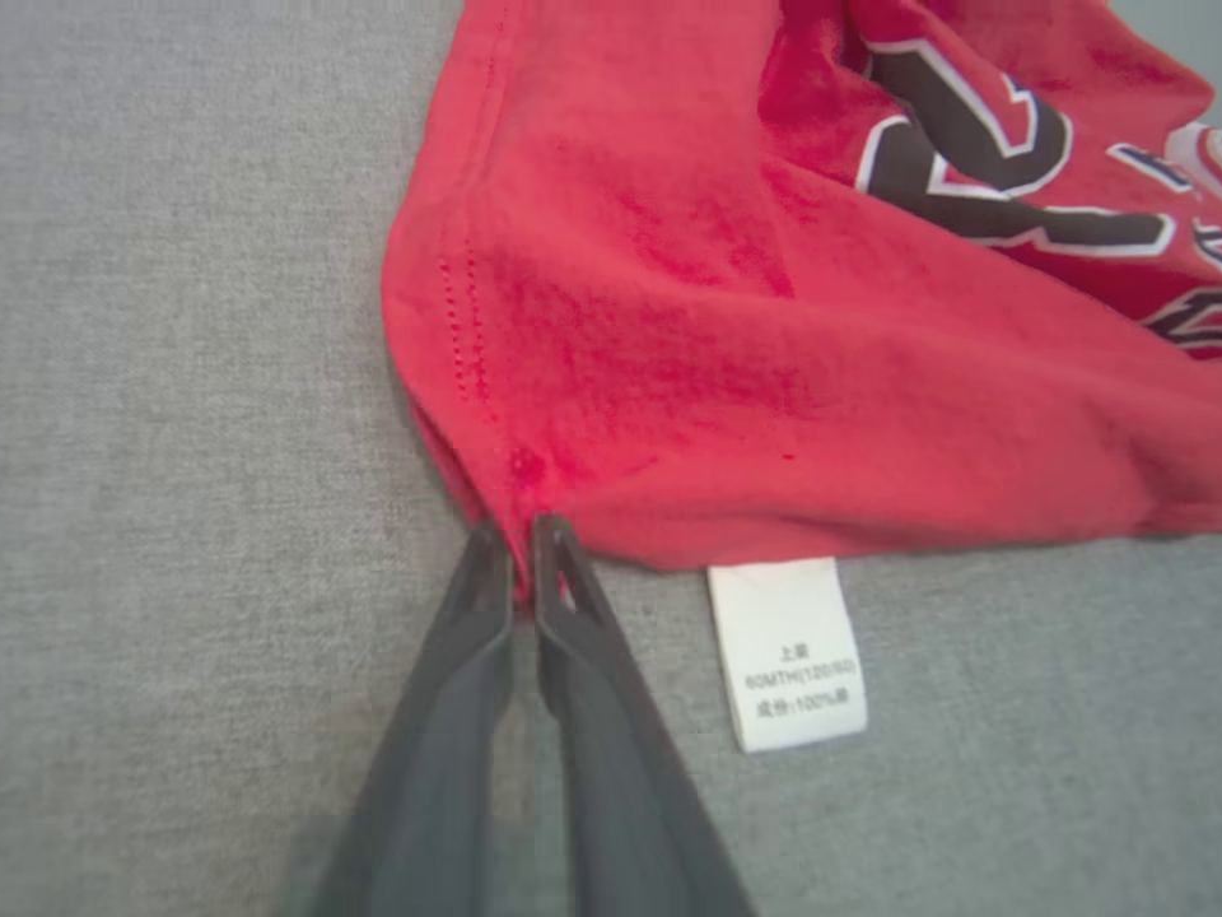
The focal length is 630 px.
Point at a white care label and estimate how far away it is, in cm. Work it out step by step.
Position in the image: (789, 652)
Edges: (774, 563), (804, 745)
Apparent size = √((804 − 774)² + (745 − 563)²) = 184 px
Actual size ≈ 3.2 cm
Depth = focal length × actual size / apparent size = 630 × 3.2 / 184 = 11.0 cm
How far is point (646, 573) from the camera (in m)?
0.114
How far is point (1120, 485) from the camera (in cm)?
12.9
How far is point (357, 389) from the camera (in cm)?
11.6
